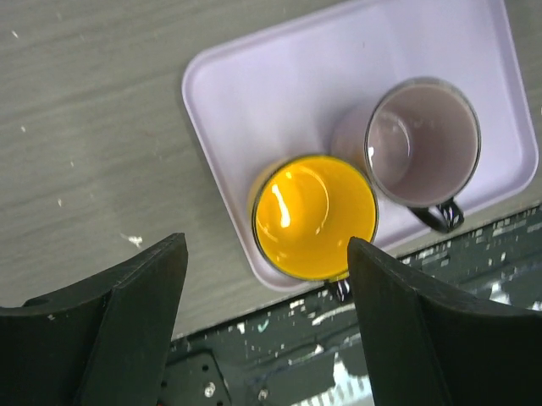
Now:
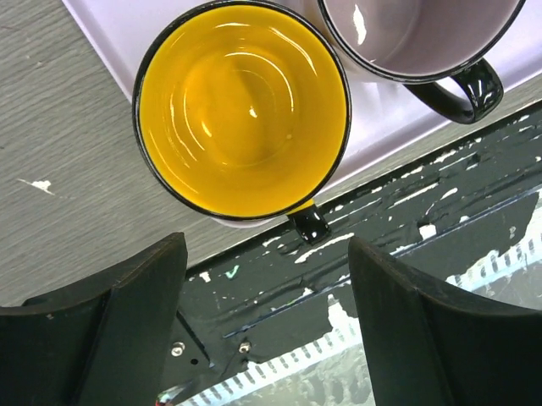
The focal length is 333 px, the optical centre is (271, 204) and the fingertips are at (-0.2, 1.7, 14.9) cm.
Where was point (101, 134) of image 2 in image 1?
[188, 209]
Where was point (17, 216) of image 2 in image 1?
[109, 261]
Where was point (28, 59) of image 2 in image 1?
[154, 155]
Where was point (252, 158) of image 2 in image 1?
[294, 240]
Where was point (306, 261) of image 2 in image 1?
[321, 324]
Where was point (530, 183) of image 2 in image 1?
[486, 279]
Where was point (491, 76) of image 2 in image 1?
[457, 208]
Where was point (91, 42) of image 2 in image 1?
[203, 150]
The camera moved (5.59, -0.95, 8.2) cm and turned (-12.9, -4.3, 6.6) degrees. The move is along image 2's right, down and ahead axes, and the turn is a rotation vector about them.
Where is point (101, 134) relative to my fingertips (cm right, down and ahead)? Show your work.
Same point in image 1: (188, 209)
Lens distortion: small
Without the rotation = (188, 209) rotated by (12.9, 4.3, -6.6) degrees = (210, 142)
Parallax in x = 210 - 101 = 109 px
Pixels from centre = 210 - 271 = -61 px
Depth = (focal length * move right - pixels from centre * move ahead) / parallax = (333 * 5.59 - (-61) * 8.2) / 109 = (1861.47 - (-500.2)) / 109 = 2361.67 / 109 = 21.7 cm
Right of the camera = (x - centre x) * depth / focal length = (101 - 271) * 21.7 / 333 = -11.1 cm
Down from the camera = (y - centre y) * depth / focal length = (134 - 204) * 21.7 / 333 = -4.6 cm
Offset = (right, down, depth) - fingertips = (-11.1, -4.6, 21.7) - (-0.2, 1.7, 14.9) = (-10.9, -6.3, 6.8) cm
Between the fingers? no
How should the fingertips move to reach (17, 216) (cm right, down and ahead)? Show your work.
Same point in image 1: (109, 261)
Lens distortion: small
Without the rotation = (109, 261) rotated by (12.9, 4.3, -6.6) degrees = (144, 201)
Parallax in x = 144 - 17 = 127 px
Pixels from centre = 144 - 271 = -127 px
Depth = (focal length * move right - pixels from centre * move ahead) / parallax = (333 * 5.59 - (-127) * 8.2) / 127 = (1861.47 - (-1041.4)) / 127 = 2902.87 / 127 = 22.9 cm
Right of the camera ≈ -17.8 cm
Down from the camera ≈ 0.8 cm
Offset = (right, down, depth) - fingertips = (-17.8, 0.8, 22.9) - (-0.2, 1.7, 14.9) = (-17.6, -0.9, 8.0) cm
Between the fingers? no
